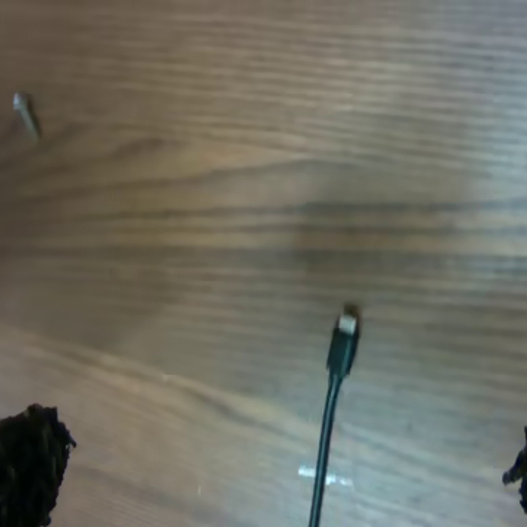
* **required TCP move to reach the small screw at pixel x=21, y=100:** Left by 15 centimetres / up by 5 centimetres / forward by 18 centimetres
